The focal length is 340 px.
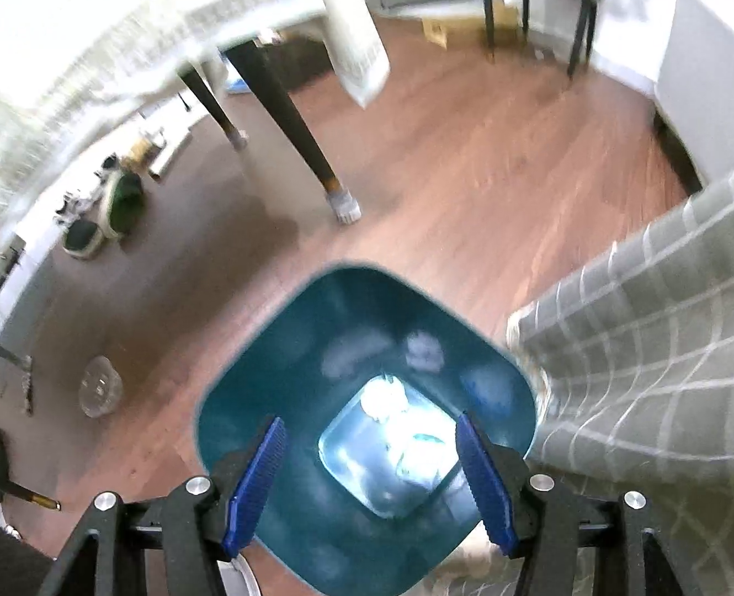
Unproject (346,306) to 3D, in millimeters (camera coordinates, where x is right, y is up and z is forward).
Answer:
(-20, -8, 331)

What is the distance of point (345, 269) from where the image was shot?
0.941 feet

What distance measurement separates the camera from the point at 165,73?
0.775ft

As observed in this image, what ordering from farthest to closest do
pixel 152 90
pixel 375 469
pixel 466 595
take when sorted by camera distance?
1. pixel 375 469
2. pixel 152 90
3. pixel 466 595

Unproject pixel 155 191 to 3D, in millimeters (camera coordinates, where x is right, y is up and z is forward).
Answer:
(-693, 368, 922)

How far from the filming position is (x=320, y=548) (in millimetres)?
235

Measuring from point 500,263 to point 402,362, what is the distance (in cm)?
28.0

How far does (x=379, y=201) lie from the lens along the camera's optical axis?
27.66 inches

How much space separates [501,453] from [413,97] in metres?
1.059

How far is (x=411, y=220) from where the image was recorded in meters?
0.663

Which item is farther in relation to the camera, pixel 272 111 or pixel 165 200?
pixel 165 200

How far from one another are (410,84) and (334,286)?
3.182ft

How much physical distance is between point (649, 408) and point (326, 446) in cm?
44.3

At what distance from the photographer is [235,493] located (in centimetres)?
7.0

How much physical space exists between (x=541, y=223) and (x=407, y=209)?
280 millimetres

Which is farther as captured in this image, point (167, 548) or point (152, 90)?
point (152, 90)

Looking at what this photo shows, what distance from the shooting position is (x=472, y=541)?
1.222ft

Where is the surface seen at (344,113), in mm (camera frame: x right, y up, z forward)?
(-67, 556, 909)

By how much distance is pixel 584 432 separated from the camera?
0.170 meters

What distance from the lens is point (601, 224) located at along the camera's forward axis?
0.595m

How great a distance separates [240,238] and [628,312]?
726 millimetres

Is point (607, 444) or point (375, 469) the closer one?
point (607, 444)

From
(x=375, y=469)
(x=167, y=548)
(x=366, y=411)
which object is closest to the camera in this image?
(x=167, y=548)
